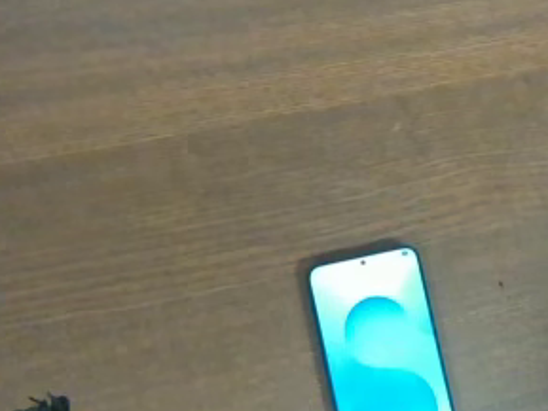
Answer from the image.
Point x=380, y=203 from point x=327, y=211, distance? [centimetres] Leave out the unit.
3.7
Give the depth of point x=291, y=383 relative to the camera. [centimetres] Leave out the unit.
39.4
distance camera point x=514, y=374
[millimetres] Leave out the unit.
397
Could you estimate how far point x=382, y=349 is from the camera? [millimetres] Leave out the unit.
391
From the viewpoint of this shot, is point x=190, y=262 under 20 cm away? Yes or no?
No
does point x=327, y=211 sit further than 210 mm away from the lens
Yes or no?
Yes
